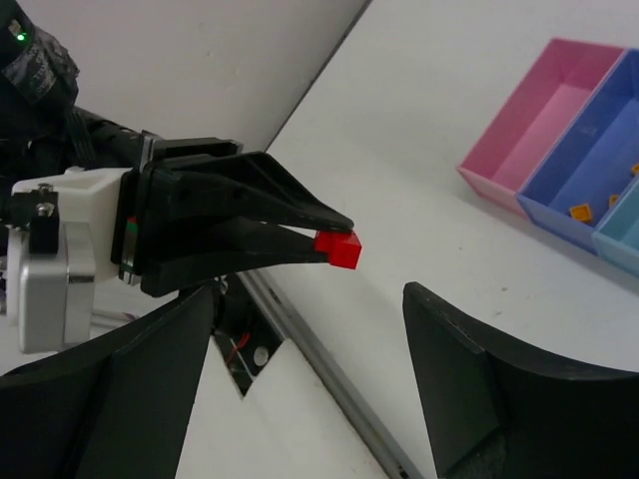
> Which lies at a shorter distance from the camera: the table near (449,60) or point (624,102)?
point (624,102)
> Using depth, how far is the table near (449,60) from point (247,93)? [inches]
16.1
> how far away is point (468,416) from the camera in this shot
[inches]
3.3
